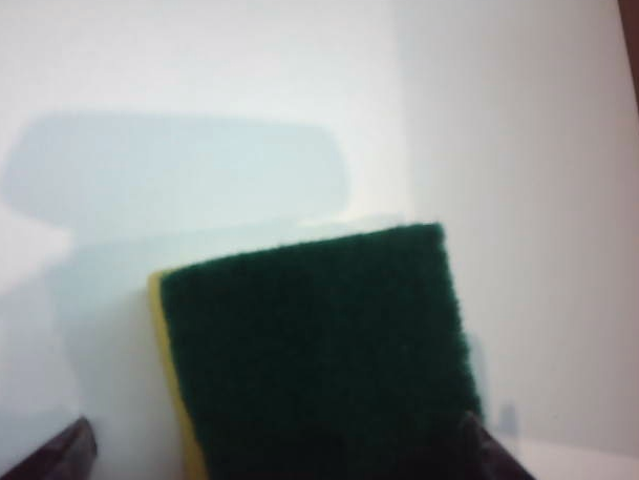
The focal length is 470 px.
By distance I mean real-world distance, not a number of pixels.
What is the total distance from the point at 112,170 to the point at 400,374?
0.272 feet

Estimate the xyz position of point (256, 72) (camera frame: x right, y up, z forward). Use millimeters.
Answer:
(-18, 47, 135)

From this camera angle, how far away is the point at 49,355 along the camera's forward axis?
0.104 metres

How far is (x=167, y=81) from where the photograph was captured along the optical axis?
0.407 feet

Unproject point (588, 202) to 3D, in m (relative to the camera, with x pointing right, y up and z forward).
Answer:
(0.104, 0.015, 0.185)

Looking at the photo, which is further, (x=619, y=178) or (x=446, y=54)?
(x=619, y=178)

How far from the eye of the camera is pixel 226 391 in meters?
0.091

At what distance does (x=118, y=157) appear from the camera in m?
0.116

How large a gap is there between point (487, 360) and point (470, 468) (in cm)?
7.0

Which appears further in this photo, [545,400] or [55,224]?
[545,400]

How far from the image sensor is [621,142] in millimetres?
199

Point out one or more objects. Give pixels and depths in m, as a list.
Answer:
- sponge (314,360): 0.099 m

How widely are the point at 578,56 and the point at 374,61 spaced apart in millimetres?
100

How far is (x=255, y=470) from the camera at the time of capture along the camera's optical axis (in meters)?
0.092

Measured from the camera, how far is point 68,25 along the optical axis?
4.58 inches

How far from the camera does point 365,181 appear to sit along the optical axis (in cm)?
14.5

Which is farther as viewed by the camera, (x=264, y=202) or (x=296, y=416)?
(x=264, y=202)

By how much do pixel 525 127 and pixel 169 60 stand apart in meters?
0.126
